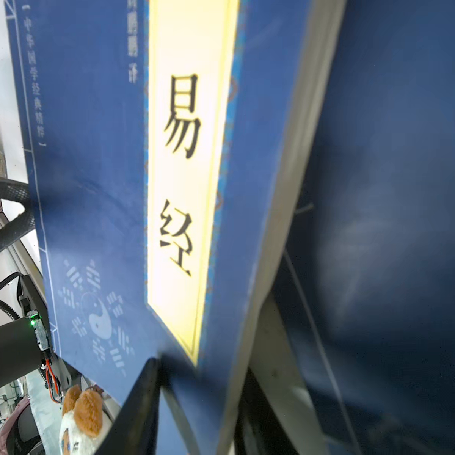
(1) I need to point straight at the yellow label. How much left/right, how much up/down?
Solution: left: 0.000 meters and up: 0.097 meters
